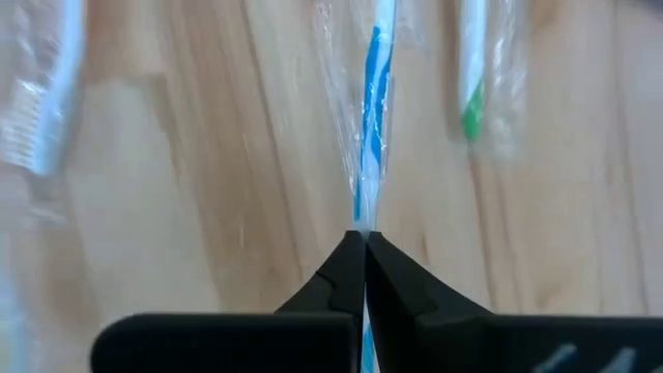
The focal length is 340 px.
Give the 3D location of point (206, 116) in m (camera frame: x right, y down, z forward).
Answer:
(-0.048, -0.028, 0.130)

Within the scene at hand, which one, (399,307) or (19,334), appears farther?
(19,334)

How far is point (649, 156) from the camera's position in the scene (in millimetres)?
150

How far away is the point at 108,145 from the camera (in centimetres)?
12.7

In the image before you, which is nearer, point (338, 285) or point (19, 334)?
point (338, 285)

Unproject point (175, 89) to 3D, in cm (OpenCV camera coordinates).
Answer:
(-6.0, -3.8, 12.9)

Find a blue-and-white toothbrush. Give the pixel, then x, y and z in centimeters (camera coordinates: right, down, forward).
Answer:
(370, 114), at (1.6, -3.0, 13.6)

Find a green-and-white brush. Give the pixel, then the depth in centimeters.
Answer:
(473, 98), 14.1 centimeters

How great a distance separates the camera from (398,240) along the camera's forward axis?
0.140 metres

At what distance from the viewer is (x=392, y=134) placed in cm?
13.8

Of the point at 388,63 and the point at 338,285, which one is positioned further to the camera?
the point at 388,63

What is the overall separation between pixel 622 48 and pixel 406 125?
10.4cm

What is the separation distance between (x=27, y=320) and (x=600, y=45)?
0.852ft

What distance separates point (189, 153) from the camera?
0.427 feet

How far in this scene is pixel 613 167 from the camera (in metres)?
0.149

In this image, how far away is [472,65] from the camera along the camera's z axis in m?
0.140

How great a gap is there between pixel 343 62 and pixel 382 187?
0.053 m

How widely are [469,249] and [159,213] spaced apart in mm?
128

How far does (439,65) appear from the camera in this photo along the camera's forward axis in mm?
139

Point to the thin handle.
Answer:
(362, 211)
